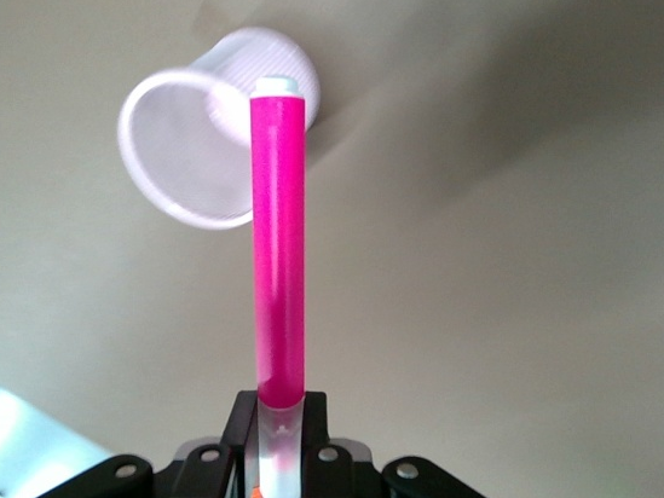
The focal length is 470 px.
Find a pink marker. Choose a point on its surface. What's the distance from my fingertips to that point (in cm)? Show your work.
Where the fingertips would meet: pixel (280, 419), depth ≈ 16.4 cm
Pink marker: pixel (277, 106), depth ≈ 12.4 cm
Ahead = object depth - fingertip depth = 12.4 - 16.4 = -4.0 cm
Right of the fingertips ≈ 0.2 cm
Down from the fingertips ≈ -9.8 cm
Straight-line distance = √(ahead² + right² + down²) = √((-4.0)² + 0.2² + (-9.8)²) = 10.6 cm
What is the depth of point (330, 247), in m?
0.378
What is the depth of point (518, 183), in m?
0.306
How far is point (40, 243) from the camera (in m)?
0.470
